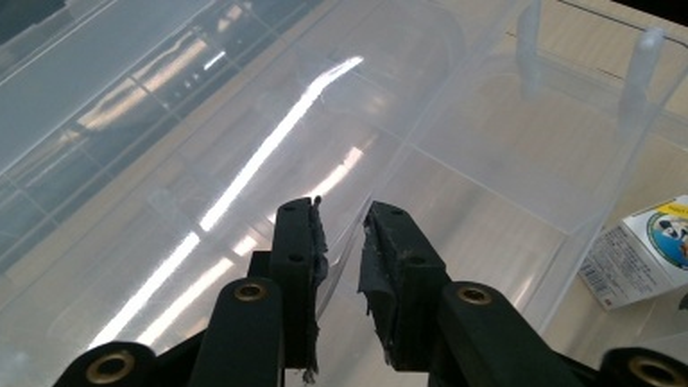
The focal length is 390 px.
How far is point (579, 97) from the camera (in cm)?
35.3
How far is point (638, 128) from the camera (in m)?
0.333
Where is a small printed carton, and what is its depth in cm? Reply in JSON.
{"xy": [640, 257], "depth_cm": 22.4}
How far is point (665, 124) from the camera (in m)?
0.333
